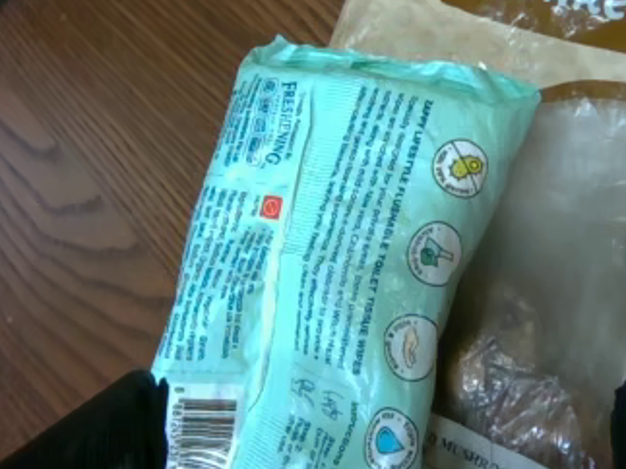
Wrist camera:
Q: my fingertips and the teal packet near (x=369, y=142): how far apart? Give it in cm.
A: 6.2
